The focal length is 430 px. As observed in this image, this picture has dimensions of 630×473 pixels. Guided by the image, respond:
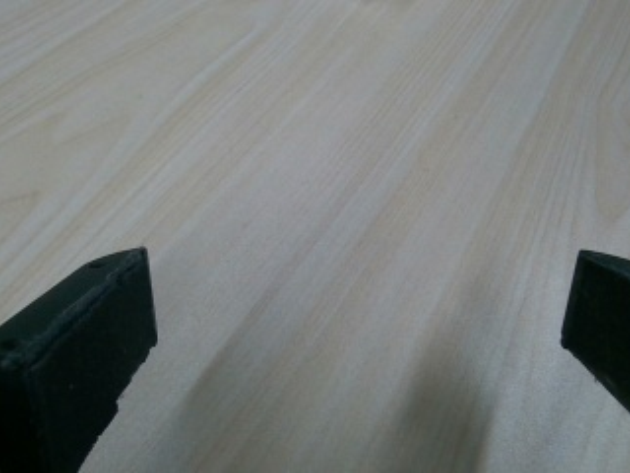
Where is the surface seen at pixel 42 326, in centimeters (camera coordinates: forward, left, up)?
(6.0, 3.8, -1.2)

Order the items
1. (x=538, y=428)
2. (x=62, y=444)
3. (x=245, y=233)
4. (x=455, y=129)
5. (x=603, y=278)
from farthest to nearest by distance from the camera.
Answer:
(x=455, y=129)
(x=245, y=233)
(x=538, y=428)
(x=603, y=278)
(x=62, y=444)

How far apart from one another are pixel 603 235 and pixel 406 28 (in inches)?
4.74

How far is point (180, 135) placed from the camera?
0.158 metres

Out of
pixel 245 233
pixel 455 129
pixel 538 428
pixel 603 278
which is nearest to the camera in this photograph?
pixel 603 278

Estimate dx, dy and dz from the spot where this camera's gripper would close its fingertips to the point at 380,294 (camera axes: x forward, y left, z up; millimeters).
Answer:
(15, -9, -10)

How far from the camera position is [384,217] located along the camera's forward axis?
14.2cm

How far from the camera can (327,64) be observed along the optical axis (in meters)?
0.179

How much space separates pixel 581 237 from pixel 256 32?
0.503 feet

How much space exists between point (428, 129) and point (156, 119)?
0.337 ft

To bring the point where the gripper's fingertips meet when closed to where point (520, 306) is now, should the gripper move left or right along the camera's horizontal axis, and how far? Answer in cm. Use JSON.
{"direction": "right", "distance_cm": 5.1}

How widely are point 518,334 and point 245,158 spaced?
0.106m

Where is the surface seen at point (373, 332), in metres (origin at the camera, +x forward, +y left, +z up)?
(0.123, -0.017, -0.027)

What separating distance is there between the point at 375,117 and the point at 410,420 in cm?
10.8

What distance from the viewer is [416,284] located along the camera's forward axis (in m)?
0.131

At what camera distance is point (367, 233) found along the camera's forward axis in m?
0.139

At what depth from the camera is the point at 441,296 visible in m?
0.129

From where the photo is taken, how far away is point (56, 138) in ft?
0.511

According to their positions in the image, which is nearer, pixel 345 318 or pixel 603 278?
pixel 603 278

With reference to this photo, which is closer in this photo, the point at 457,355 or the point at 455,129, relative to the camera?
the point at 457,355

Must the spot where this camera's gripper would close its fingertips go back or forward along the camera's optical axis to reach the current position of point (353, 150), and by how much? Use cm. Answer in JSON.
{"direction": "forward", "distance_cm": 4.3}

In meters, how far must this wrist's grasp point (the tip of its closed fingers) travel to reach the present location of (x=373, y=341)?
0.024

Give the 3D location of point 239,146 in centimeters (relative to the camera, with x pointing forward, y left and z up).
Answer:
(15.6, 2.7, 3.3)

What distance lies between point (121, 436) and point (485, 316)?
0.105 meters

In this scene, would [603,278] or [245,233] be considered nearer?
[603,278]

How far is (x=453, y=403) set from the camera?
4.47 inches

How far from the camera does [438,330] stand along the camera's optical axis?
123 millimetres
